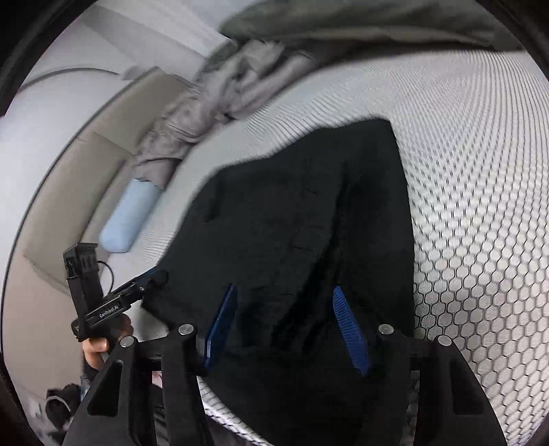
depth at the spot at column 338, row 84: 347 mm.
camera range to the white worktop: Not in frame.
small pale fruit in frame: No.
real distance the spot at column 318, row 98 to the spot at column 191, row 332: 439 mm.
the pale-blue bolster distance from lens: 744 mm.
